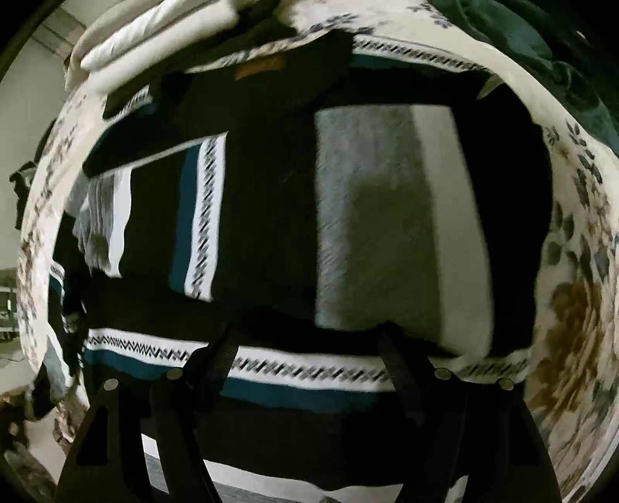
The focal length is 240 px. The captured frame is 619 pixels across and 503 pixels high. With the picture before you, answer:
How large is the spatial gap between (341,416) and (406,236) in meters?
0.099

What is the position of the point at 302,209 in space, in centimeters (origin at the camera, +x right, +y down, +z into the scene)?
(-0.1, -2.6, 12.0)

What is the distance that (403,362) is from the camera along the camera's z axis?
0.269 feet

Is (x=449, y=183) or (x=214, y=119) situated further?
(x=214, y=119)

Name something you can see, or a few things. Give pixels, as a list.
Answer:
- floral bedspread (572, 271)
- black garment (270, 216)

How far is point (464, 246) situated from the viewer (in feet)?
0.316

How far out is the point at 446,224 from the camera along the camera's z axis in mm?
100

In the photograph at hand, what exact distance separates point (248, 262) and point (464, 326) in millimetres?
117

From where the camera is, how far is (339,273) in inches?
4.50

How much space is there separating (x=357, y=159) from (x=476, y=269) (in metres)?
0.081

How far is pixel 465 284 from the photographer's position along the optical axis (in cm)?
9.5

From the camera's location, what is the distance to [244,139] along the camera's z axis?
13.1 centimetres

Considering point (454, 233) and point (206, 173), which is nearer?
point (454, 233)

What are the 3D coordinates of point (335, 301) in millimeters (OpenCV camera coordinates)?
(15, 20, 114)

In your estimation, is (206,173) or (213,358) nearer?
(213,358)

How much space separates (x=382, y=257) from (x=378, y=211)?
0.072ft

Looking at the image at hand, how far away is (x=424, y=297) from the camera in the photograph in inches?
3.99

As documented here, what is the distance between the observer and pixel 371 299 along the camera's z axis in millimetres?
109
